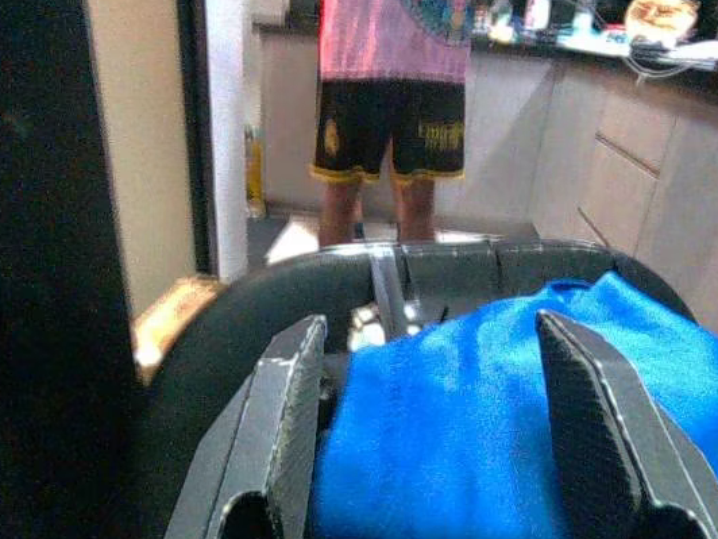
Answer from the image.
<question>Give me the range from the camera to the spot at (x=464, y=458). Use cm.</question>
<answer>roughly 10.7 cm</answer>
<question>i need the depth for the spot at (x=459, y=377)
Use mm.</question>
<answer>roughly 121 mm</answer>
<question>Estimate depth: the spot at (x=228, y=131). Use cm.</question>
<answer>roughly 101.5 cm</answer>
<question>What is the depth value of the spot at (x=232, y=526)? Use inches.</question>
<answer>roughly 2.6 in</answer>
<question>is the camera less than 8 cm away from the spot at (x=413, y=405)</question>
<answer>nope</answer>
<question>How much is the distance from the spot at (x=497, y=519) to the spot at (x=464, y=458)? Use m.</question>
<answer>roughly 0.013 m</answer>
